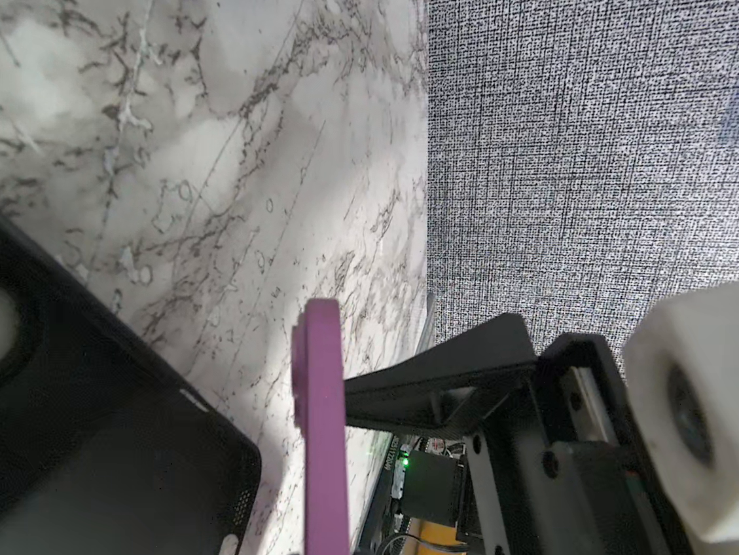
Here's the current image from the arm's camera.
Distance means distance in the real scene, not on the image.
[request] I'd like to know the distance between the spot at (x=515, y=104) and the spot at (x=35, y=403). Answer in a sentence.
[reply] In the real scene, the spot at (x=515, y=104) and the spot at (x=35, y=403) are separated by 23.4 in, point to point.
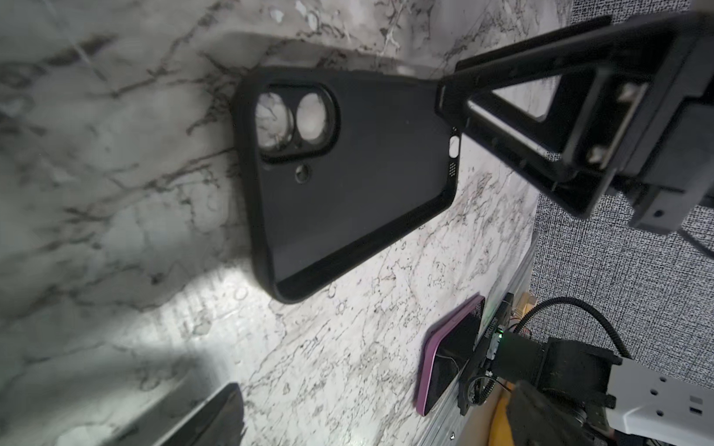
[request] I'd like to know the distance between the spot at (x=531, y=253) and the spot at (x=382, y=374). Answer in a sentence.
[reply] In the real scene, the spot at (x=531, y=253) and the spot at (x=382, y=374) are separated by 20.1 in, point to point.
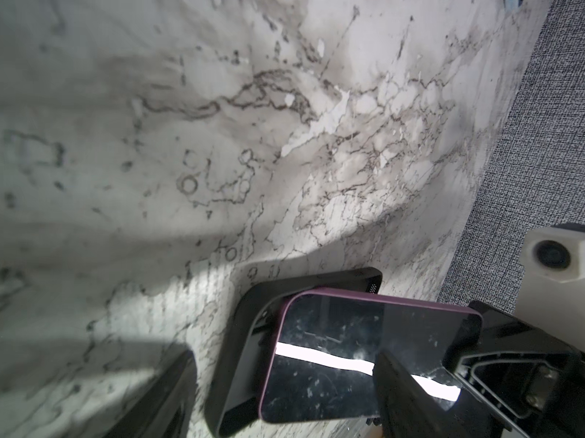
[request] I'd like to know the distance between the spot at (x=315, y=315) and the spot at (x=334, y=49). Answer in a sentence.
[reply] In the real scene, the spot at (x=315, y=315) and the spot at (x=334, y=49) are separated by 4.4 in, point to point.
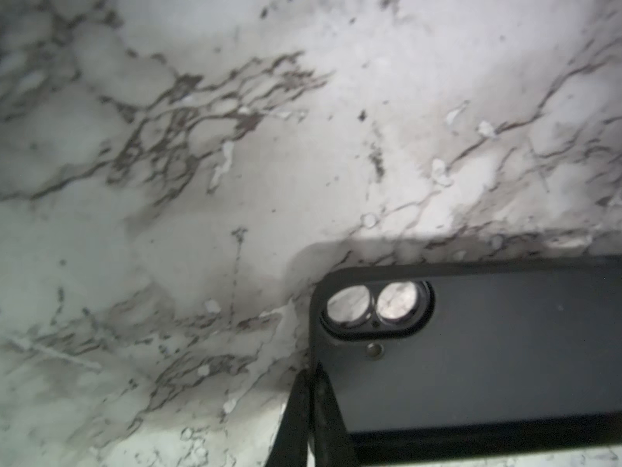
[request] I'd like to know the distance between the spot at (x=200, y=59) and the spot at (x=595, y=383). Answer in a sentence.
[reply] In the real scene, the spot at (x=200, y=59) and the spot at (x=595, y=383) are separated by 7.3 in, point to point.
